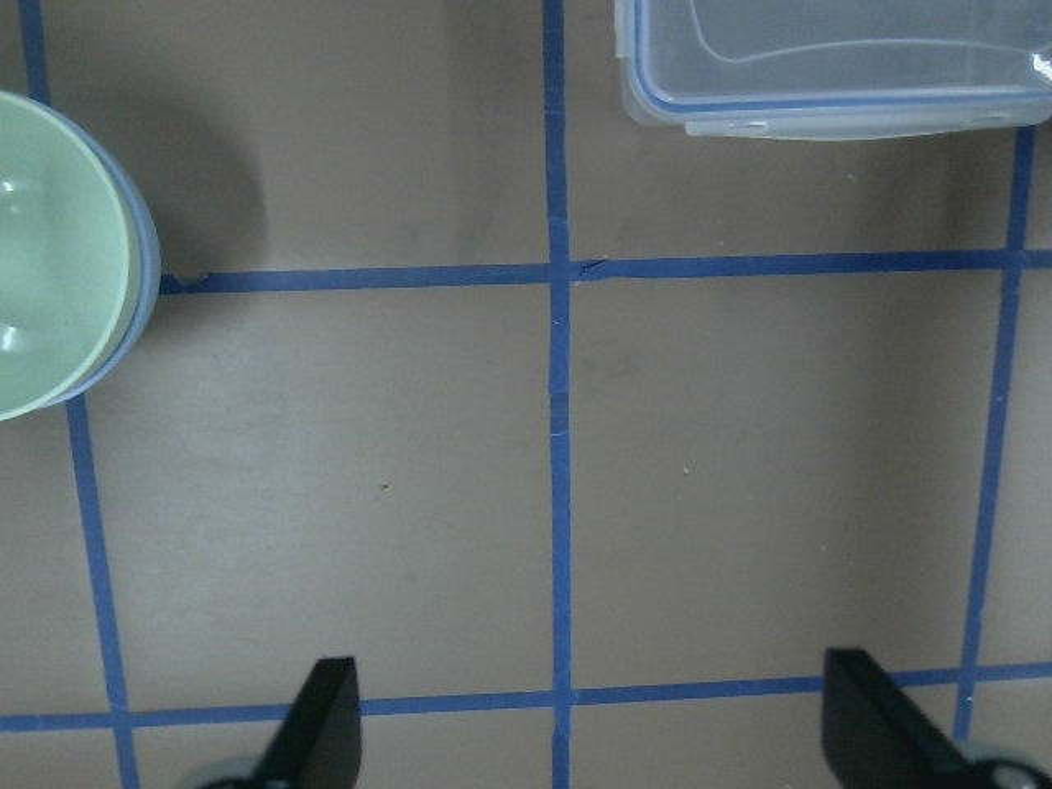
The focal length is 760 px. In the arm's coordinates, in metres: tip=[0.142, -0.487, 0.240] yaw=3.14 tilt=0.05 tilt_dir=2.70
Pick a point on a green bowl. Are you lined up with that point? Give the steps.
Green bowl: at (68, 230)
Spot straight below the gripper: (531, 442)
Offset right in the picture ≈ -0.213 m
Offset up in the picture ≈ 0.113 m
Picture right, in the arm's axes = (cos(yaw), sin(yaw)) = (cos(3.14), sin(3.14)) = (-1.000, 0.002)
Picture up, in the arm's axes = (-sin(yaw), cos(yaw)) = (-0.002, -1.000)
Move = offset right × picture right + offset up × picture up = -0.213 × (-1.000, 0.002) + 0.113 × (-0.002, -1.000) = (0.213, -0.113) m
Target = tip + move = (0.142, -0.487) + (0.213, -0.113) = (0.355, -0.600) m
Length of the move = √(0.213² + (-0.113)²) = 0.241 m
Lined up (within 0.02 m)? 0.241 ≥ 0.02, so no
